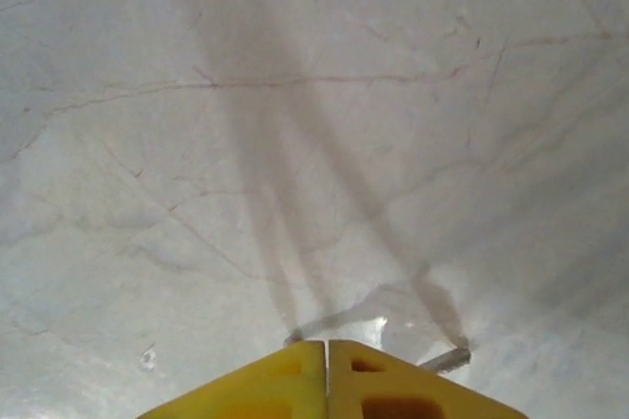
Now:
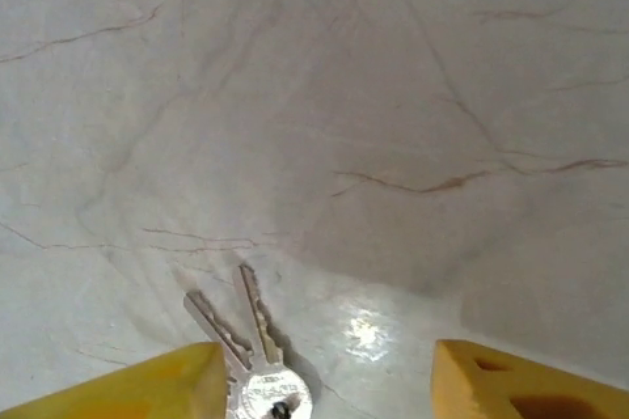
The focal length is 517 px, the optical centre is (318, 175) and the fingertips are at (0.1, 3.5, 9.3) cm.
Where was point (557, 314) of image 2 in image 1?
out of view
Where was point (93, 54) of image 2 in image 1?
[365, 99]
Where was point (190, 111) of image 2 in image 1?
[473, 181]
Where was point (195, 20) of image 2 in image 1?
[507, 90]
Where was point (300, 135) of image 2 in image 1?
[609, 235]
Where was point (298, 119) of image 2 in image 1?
[611, 218]
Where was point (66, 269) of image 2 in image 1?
[271, 303]
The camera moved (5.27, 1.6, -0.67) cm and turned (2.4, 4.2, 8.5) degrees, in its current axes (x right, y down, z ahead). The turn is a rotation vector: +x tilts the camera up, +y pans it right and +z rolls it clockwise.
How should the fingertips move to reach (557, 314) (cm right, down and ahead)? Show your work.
In image 1: out of view, so can't triangulate
Estimated depth ≈ 9.7 cm
Right of the camera = (x - centre x) · depth / focal length = (557 - 318) · 9.7 / 517 = 4.5 cm
Down from the camera = (y - centre y) · depth / focal length = (314 - 175) · 9.7 / 517 = 2.6 cm
Offset = (right, down, depth) - fingertips = (4.5, 2.6, 9.7) - (0.1, 3.5, 9.3) = (4.4, -0.9, 0.4) cm
Between the fingers? maybe
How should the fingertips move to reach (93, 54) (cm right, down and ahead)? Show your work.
In image 1: (365, 99)
Lens distortion: small
Without the rotation = (365, 99) rotated by (-2.4, -4.2, -8.5) degrees = (317, 118)
Shift in x = 317 - 93 = 224 px
Pixels from centre = 317 - 318 = -1 px
Depth = (focal length · move right - pixels from centre · move ahead) / shift = (517 · 5.27 - (-1) · (-0.67)) / 224 = (2724.59 - 0.67) / 224 = 2723.92 / 224 = 12.2 cm
Right of the camera = (x - centre x) · depth / focal length = (93 - 318) · 12.2 / 517 = -5.3 cm
Down from the camera = (y - centre y) · depth / focal length = (54 - 175) · 12.2 / 517 = -2.9 cm
Offset = (right, down, depth) - fingertips = (-5.3, -2.9, 12.2) - (0.1, 3.5, 9.3) = (-5.4, -6.4, 2.9) cm
Between the fingers? no
